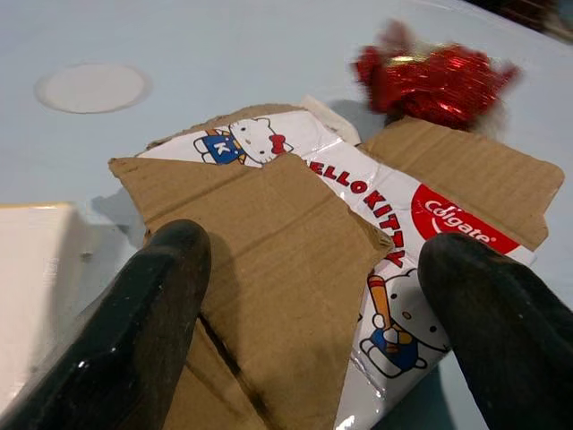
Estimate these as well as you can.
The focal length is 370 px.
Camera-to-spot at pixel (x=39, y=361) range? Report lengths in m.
Looks like 0.075 metres.
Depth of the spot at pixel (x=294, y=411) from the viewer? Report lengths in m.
The spot at pixel (x=294, y=411) sits about 0.078 metres away.
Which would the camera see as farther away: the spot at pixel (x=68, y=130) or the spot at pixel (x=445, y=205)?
I'd go with the spot at pixel (x=68, y=130).
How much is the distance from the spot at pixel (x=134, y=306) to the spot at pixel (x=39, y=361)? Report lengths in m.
Around 0.032 metres, point to point.
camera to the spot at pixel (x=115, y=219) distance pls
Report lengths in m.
I'd say 0.129 metres.
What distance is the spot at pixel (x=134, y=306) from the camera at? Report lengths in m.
Estimated at 0.061 metres.
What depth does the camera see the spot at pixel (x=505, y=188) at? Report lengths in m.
I'd say 0.134 metres.
